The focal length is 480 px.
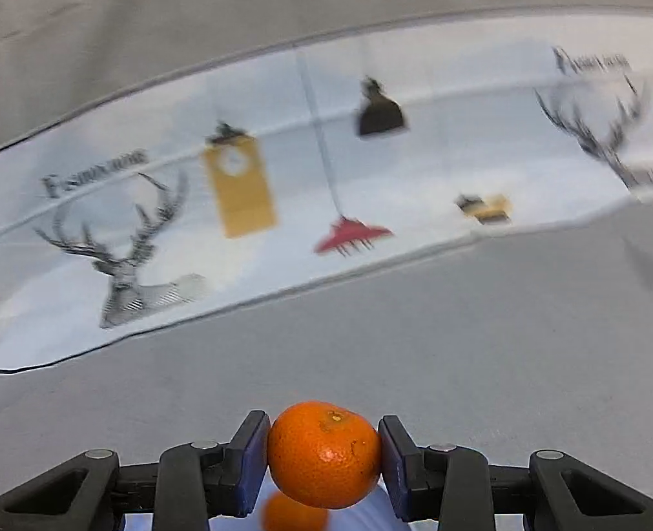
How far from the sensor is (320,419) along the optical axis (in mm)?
127

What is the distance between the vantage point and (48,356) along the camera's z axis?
1.429 feet

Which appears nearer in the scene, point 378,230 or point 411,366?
point 411,366

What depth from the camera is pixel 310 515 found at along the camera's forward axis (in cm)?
24.0

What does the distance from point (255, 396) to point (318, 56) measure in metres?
0.360

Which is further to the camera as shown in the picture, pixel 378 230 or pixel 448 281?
pixel 378 230

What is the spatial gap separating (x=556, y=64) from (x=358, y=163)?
0.934 ft

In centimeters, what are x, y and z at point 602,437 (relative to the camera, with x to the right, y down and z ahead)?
(18.2, 10.8, 26.4)

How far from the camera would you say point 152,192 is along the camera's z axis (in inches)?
20.75

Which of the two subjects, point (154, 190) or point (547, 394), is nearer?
point (547, 394)

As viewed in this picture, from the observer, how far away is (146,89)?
0.481m

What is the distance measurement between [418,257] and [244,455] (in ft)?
1.212

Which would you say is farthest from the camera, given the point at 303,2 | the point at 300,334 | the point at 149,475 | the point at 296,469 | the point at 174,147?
the point at 174,147

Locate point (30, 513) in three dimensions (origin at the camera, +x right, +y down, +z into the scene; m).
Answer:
(-0.052, 0.042, 0.064)

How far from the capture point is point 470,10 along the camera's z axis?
488mm

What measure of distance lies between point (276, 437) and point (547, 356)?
0.890 ft

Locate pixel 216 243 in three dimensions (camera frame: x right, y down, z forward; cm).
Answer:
(-12.4, -2.6, 53.8)

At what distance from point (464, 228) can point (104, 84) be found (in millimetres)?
414

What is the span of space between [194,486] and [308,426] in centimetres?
5.2

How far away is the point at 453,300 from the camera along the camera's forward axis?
39.7 centimetres

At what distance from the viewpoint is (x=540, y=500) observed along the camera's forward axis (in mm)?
74

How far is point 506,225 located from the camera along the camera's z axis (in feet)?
1.504

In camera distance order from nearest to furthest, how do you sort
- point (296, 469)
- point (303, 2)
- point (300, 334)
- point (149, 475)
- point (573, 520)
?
point (573, 520) < point (149, 475) < point (296, 469) < point (300, 334) < point (303, 2)
